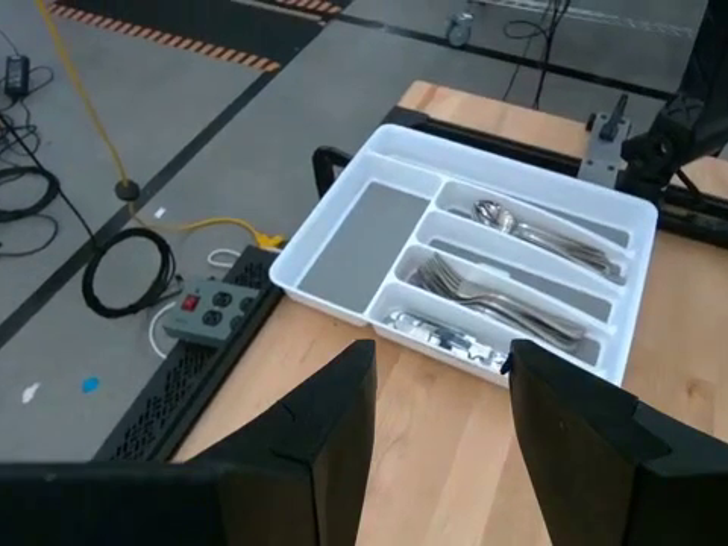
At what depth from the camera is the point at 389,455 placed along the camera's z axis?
482mm

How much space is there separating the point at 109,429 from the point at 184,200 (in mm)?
888

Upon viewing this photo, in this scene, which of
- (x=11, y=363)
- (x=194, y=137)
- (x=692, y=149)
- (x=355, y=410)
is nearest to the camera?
(x=355, y=410)

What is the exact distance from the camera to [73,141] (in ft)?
7.260

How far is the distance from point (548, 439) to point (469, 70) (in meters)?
2.576

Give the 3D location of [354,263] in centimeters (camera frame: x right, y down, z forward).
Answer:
(-1.1, -1.2, 61.6)

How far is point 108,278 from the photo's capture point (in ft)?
5.556

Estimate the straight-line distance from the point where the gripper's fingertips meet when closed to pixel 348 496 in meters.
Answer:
0.042

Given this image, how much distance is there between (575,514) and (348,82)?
2499 mm

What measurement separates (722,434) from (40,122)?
2708mm

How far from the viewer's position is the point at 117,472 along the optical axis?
0.116 feet

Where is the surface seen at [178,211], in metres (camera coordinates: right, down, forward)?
(-0.696, -0.232, 1.920)

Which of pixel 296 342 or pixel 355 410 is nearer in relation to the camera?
pixel 355 410

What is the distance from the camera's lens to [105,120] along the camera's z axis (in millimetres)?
2292

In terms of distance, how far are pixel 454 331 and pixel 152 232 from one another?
128.3 cm

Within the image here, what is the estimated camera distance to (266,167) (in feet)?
6.689

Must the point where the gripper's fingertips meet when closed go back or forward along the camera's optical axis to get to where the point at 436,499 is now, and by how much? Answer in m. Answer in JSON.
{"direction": "forward", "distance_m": 0.346}

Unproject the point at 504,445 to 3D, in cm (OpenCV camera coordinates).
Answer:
(14.1, 17.2, 47.9)

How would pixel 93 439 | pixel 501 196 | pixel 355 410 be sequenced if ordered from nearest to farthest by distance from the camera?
1. pixel 355 410
2. pixel 501 196
3. pixel 93 439

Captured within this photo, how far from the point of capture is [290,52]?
2.558 m

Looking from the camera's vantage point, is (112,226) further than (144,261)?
Yes

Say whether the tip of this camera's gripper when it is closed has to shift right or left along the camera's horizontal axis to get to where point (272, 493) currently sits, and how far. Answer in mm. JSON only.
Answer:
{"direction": "left", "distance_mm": 27}

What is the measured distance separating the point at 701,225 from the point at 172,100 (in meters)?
2.315

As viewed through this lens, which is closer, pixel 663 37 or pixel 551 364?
pixel 551 364

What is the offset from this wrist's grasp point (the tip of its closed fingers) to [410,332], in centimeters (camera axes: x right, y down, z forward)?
(3.3, 4.6, 43.0)

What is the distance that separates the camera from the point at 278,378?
1.765 feet

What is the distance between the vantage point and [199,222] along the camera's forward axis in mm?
1881
